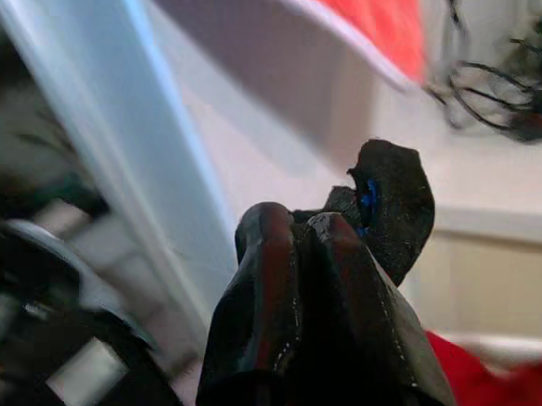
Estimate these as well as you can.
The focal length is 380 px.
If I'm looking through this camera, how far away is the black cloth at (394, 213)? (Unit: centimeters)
Close to 11.5 cm.
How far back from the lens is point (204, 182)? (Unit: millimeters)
Looks like 278 mm.
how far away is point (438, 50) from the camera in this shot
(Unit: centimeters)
It's about 49.5 cm away.
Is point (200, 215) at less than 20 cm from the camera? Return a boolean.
False
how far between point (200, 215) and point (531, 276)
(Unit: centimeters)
35.4 cm
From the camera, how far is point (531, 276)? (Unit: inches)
Estimated at 15.7 in.
